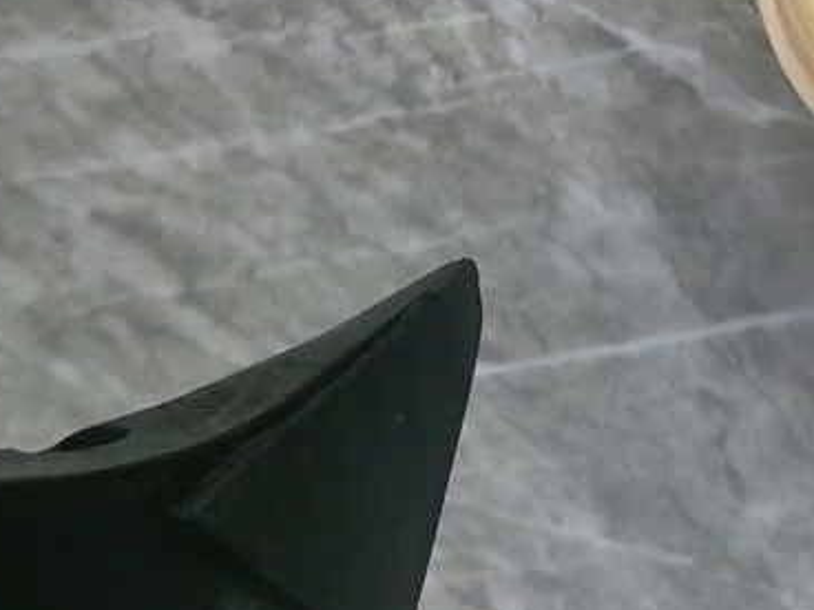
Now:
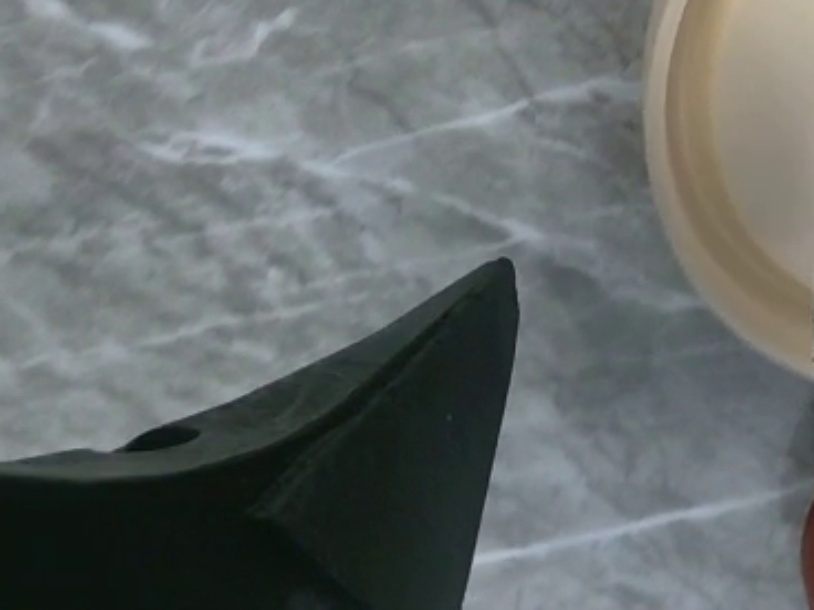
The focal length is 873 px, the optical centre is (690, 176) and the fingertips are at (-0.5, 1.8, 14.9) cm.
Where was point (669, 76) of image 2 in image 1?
out of view
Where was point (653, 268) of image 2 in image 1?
[745, 80]
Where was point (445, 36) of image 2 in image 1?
out of view
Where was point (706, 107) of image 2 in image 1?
out of view
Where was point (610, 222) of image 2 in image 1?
[712, 36]
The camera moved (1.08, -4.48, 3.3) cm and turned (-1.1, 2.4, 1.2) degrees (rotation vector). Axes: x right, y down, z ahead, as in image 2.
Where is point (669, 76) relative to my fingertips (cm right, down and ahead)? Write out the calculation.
In image 1: out of view, so can't triangulate
Depth by eye: about 13.7 cm
Right of the camera = (x - centre x) * depth / focal length = (669 - 690) * 13.7 / 873 = -0.3 cm
Down from the camera = (y - centre y) * depth / focal length = (76 - 176) * 13.7 / 873 = -1.6 cm
From the fingertips = (right, down, depth) - fingertips = (-0.3, -1.6, 13.7) - (-0.5, 1.8, 14.9) = (0.2, -3.4, -1.2) cm
Is that point where the fingertips would close? no
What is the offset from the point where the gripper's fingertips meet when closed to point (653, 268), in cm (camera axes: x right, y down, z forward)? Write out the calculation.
In image 1: (745, 80)
Lens distortion: small
Corrected for the turn = (745, 80) rotated by (1.1, -2.4, -1.2) degrees = (706, 62)
Disparity in y = 62 - 268 = -206 px
Pixels from centre = 62 - 176 = -114 px
Depth = (focal length * move down - pixels from centre * move ahead) / disparity = (873 * (-4.48) - (-114) * 3.3) / (-206) = (-3911.04 - (-376.2)) / (-206) = -3534.84 / (-206) = 17.2 cm
Right of the camera = (x - centre x) * depth / focal length = (653 - 690) * 17.2 / 873 = -0.7 cm
Down from the camera = (y - centre y) * depth / focal length = (268 - 176) * 17.2 / 873 = 1.8 cm
From the fingertips = (right, down, depth) - fingertips = (-0.7, 1.8, 17.2) - (-0.5, 1.8, 14.9) = (-0.2, 0.0, 2.3) cm
Is that point where the fingertips would close? maybe
